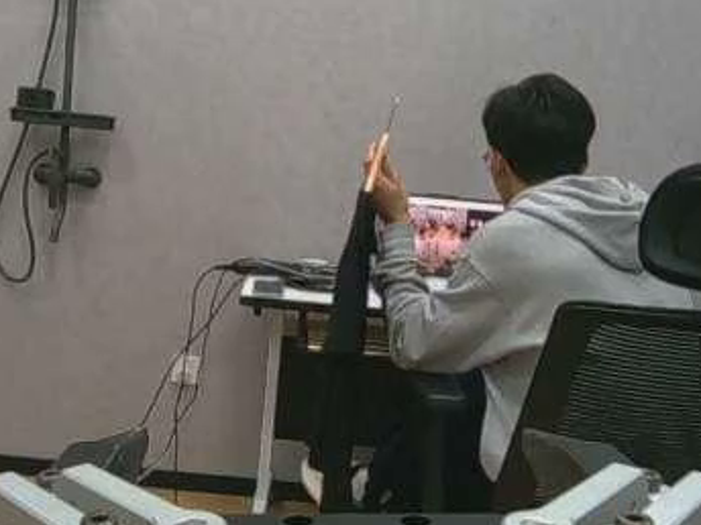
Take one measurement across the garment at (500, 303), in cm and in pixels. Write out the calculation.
True span ≈ 48.4 cm
Edge pixels: (418, 370), (640, 191)
Span in pixels = sqrt((640 - 418)^2 + (370 - 191)^2) = 285 px
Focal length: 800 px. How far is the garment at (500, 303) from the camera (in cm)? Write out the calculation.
Distance = focal length * true span / span in pixels = 800 * 48.4 / 285 = 135.9 cm
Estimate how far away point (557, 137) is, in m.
1.391
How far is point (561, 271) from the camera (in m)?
1.286
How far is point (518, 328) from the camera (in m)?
1.326
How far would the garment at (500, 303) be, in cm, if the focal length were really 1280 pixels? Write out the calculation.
Distance = focal length * true span / span in pixels = 1280 * 48.4 / 285 = 217.4 cm
